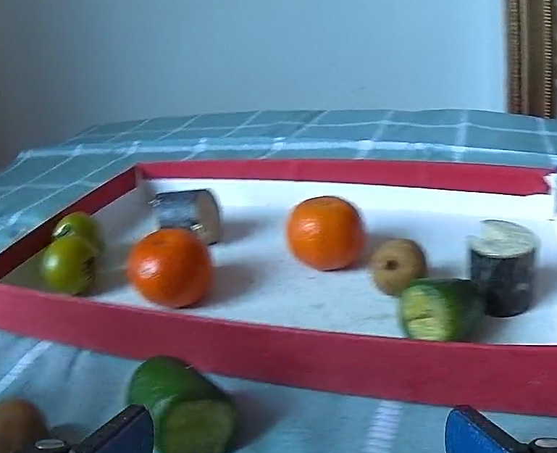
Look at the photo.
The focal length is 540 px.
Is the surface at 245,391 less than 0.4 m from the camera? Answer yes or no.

yes

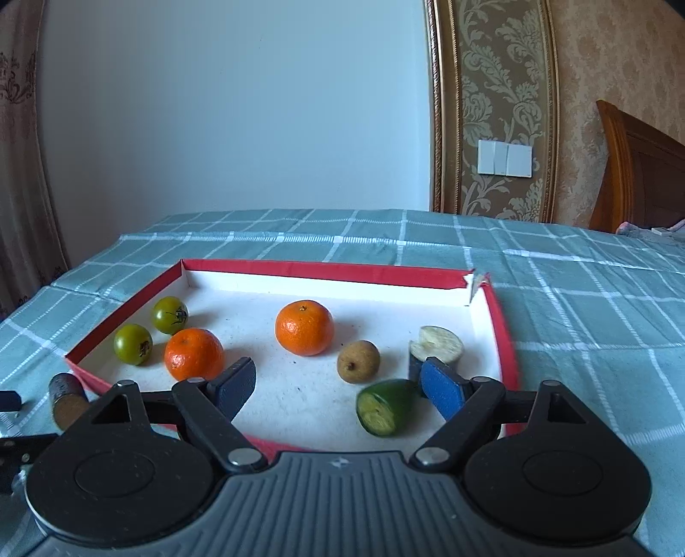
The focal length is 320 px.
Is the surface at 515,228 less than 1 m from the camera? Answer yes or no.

yes

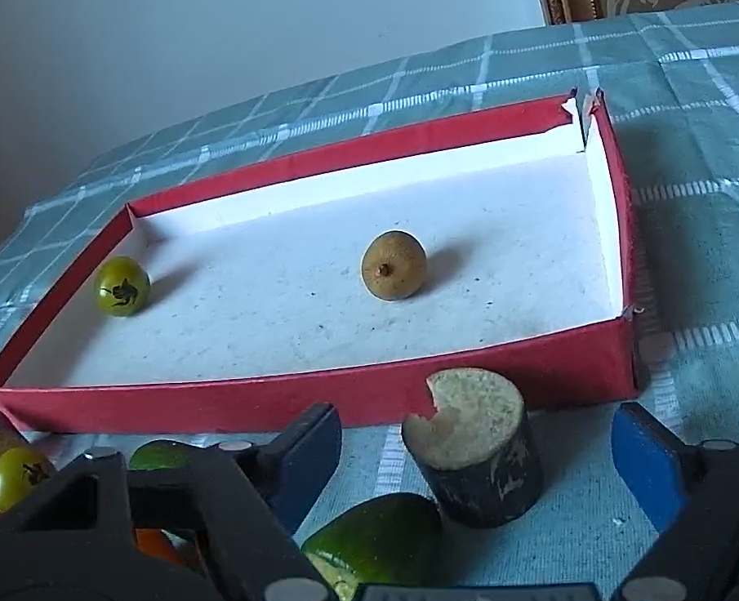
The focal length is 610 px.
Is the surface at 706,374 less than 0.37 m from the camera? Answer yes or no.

yes

